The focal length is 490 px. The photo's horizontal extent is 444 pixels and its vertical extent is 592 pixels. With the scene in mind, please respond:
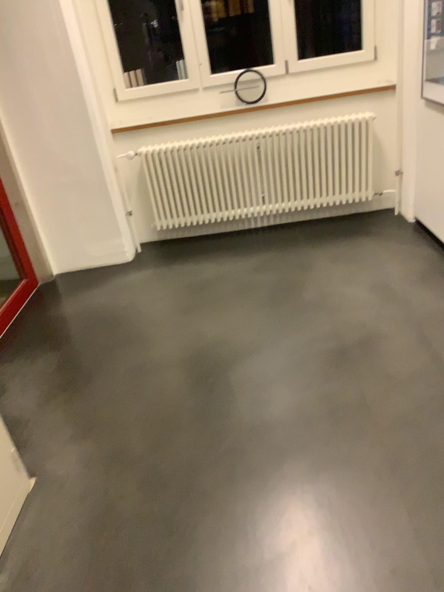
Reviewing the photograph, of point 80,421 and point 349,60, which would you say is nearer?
point 80,421

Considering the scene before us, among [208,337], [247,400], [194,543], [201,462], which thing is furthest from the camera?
[208,337]

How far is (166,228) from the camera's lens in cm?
376

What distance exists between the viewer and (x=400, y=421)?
182 centimetres

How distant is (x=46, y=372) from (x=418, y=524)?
1801 millimetres

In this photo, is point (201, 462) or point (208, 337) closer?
point (201, 462)

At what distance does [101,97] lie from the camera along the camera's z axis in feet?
11.2

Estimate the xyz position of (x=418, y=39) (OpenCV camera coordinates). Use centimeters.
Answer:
(112, -142, 278)

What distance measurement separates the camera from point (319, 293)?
2.76 metres

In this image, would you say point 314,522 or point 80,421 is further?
point 80,421

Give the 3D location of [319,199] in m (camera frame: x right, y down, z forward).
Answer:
(0.72, -0.67, 3.59)

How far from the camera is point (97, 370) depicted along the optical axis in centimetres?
241

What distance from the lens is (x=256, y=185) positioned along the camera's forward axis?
11.7 ft

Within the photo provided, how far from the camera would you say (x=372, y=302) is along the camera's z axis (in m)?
2.58

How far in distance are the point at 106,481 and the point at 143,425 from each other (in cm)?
29

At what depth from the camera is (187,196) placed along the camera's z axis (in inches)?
140

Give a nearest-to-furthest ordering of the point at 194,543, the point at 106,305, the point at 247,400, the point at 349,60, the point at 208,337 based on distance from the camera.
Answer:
1. the point at 194,543
2. the point at 247,400
3. the point at 208,337
4. the point at 106,305
5. the point at 349,60

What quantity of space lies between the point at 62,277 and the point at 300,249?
169cm

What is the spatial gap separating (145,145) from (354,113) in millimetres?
1504

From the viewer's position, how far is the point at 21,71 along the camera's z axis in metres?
2.94

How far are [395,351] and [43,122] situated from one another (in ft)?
8.13

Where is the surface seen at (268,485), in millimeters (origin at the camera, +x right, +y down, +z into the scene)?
(160, 662, 1651)

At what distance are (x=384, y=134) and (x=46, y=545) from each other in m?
3.24
